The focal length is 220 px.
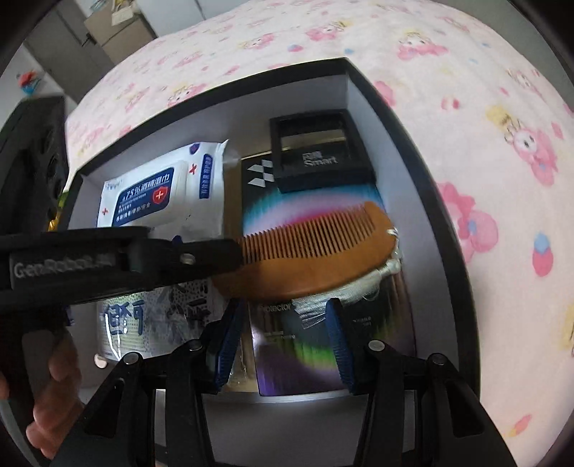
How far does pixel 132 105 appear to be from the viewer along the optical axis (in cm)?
34.1

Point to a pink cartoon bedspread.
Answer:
[484,125]

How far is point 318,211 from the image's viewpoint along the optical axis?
0.490 ft

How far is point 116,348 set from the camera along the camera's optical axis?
151mm

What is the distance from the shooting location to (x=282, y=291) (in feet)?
0.428

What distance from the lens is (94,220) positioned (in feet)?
0.616

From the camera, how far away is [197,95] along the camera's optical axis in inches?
5.14

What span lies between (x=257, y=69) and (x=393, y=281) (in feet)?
1.177

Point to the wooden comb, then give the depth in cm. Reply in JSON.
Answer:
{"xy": [305, 259], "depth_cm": 13.6}

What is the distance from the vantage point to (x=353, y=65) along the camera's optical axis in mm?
110

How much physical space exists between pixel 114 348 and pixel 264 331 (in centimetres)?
16.1

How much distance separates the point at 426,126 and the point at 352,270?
0.162 metres

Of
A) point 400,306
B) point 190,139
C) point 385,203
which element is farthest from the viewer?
point 190,139

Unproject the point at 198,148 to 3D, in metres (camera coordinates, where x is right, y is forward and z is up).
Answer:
(-0.073, 0.166, 0.083)

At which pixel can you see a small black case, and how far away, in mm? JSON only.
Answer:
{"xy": [316, 151], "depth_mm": 165}

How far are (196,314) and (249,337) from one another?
0.142 feet

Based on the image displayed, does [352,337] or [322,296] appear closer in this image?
[352,337]

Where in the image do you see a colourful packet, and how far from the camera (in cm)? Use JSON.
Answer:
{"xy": [305, 345], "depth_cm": 12.3}

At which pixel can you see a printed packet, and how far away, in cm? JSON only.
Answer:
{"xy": [154, 316], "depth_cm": 15.2}

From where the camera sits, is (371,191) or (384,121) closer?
(384,121)

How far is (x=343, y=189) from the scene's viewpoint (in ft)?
0.499

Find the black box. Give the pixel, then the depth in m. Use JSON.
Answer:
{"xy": [287, 96], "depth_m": 0.145}

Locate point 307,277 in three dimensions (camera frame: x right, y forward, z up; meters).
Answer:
(0.014, 0.130, -0.019)
